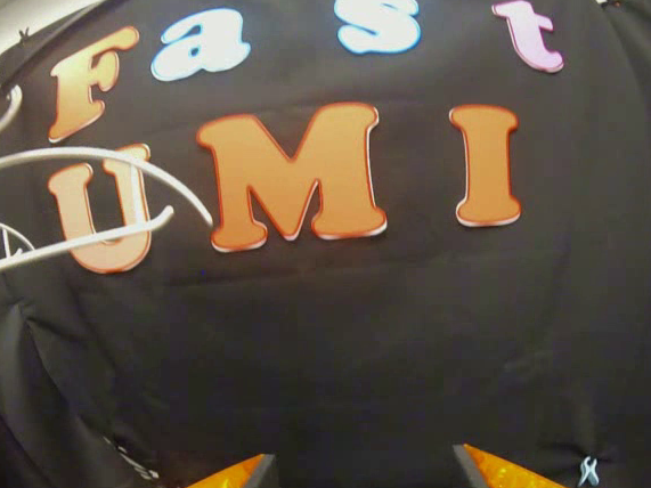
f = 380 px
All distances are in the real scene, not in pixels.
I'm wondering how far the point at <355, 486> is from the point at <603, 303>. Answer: approx 39.4 inches
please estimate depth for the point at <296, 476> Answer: Approximately 35.3 inches.
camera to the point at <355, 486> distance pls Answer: I'd say 35.8 inches.
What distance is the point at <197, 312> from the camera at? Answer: 31.5 inches.
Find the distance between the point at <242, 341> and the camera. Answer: The point at <242, 341> sits about 31.9 inches away.
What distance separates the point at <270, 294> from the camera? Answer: About 31.2 inches from the camera.
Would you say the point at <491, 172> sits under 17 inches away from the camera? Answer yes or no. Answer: No
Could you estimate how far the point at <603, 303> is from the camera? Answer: Roughly 31.0 inches from the viewpoint.
